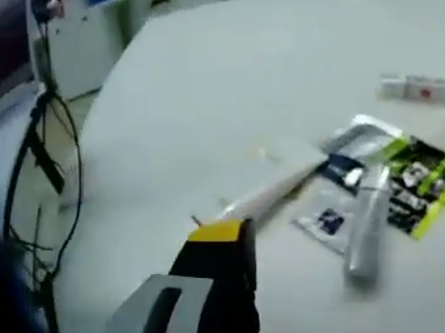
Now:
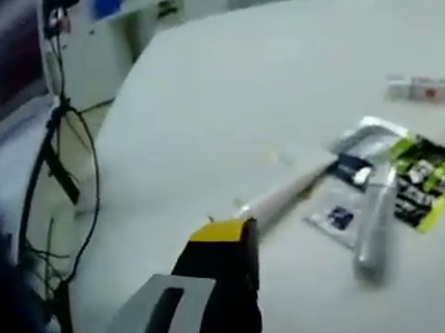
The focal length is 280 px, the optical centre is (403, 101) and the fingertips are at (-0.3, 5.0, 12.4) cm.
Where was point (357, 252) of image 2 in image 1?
[347, 259]
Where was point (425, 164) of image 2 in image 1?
[420, 167]
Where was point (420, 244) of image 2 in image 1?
[414, 251]
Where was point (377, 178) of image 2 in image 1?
[369, 181]
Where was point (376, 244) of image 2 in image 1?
[367, 251]
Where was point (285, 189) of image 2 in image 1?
[273, 188]
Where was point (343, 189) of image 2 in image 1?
[333, 191]
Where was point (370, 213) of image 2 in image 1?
[361, 218]
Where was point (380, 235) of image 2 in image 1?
[371, 241]
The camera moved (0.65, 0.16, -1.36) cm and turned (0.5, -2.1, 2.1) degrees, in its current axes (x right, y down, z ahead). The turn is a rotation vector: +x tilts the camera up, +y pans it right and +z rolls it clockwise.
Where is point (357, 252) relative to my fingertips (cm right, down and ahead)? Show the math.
Match in image 1: (347, 259)
Lens distortion: too large to triangulate
Depth by eye ≈ 19.6 cm
Right of the camera ≈ -3.6 cm
Down from the camera ≈ 12.0 cm
From the fingertips = (right, down, depth) − fingertips = (-3.6, 12.0, 19.6) − (-0.3, 5.0, 12.4) = (-3.3, 7.0, 7.2) cm
Between the fingers? no
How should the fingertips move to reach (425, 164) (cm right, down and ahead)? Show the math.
Match in image 1: (420, 167)
Lens distortion: small
Corrected for the turn = (420, 167) rotated by (-0.5, 2.1, -2.1) degrees = (433, 169)
Parallax in x = 433 − 425 = 8 px, too small to triangulate
Depth by eye ≈ 31.8 cm
Right of the camera ≈ 2.6 cm
Down from the camera ≈ 7.4 cm
From the fingertips = (right, down, depth) − fingertips = (2.6, 7.4, 31.8) − (-0.3, 5.0, 12.4) = (2.9, 2.4, 19.4) cm
Between the fingers? no
